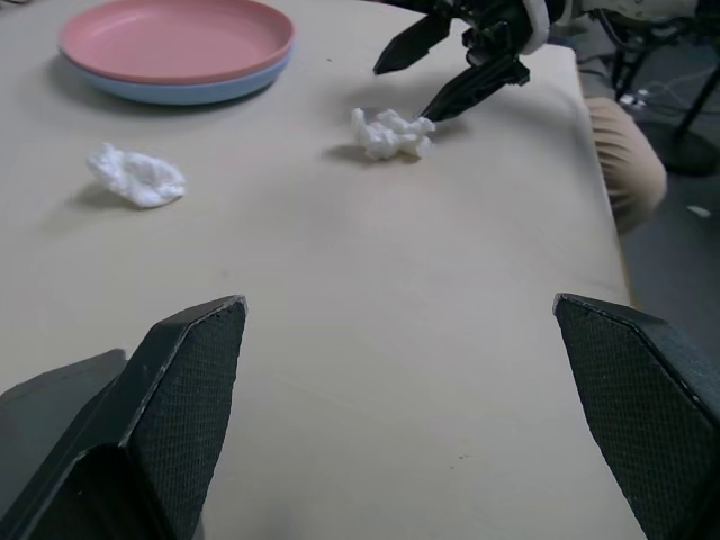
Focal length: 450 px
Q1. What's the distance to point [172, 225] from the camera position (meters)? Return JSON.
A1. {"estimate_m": 0.259}

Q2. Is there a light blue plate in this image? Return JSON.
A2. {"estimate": true}

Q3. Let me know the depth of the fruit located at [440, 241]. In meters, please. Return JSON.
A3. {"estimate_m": null}

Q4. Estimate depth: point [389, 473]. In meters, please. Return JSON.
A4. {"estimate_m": 0.170}

